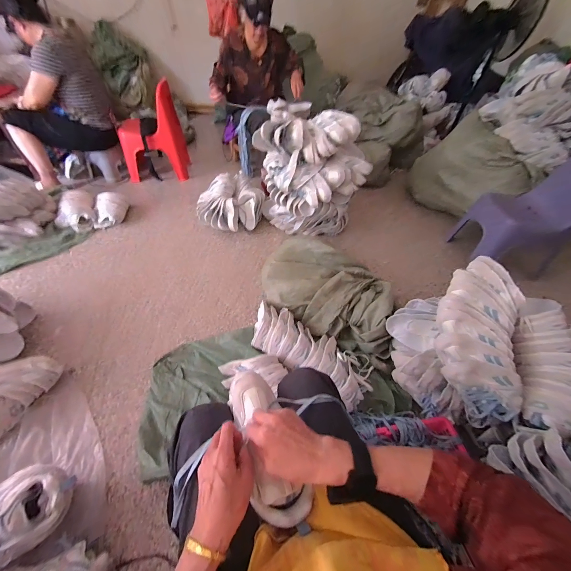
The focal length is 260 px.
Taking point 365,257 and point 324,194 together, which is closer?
point 324,194

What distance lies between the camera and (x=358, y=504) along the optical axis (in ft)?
1.29

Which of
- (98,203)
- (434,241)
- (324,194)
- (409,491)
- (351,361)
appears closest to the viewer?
(409,491)

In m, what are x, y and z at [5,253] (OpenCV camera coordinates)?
(-1.381, -0.160, 1.266)

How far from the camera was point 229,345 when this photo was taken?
3.456ft

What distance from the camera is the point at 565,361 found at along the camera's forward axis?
0.71 m

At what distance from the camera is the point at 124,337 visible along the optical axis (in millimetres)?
1085

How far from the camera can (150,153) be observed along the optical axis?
1903mm

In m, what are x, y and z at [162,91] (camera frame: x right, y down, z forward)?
(-0.801, -1.263, 1.672)

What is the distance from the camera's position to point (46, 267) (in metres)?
1.33

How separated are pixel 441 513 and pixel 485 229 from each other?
163.6cm

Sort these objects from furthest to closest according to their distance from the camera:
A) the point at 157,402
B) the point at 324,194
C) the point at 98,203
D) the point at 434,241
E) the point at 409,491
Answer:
the point at 434,241 → the point at 98,203 → the point at 324,194 → the point at 157,402 → the point at 409,491

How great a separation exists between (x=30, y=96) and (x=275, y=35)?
150.0 cm

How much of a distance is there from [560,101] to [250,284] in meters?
1.87

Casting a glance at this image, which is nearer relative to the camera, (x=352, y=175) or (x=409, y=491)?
(x=409, y=491)

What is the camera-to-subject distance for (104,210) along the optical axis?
155.6 centimetres

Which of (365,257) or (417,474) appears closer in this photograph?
(417,474)

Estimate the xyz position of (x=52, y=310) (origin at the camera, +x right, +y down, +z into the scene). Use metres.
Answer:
(-1.053, 0.114, 1.161)

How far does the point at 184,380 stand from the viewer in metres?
0.95

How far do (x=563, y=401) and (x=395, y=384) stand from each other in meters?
0.45

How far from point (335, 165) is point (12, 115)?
6.246 feet

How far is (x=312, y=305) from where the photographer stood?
1.10 m

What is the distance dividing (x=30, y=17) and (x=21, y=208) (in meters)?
1.07
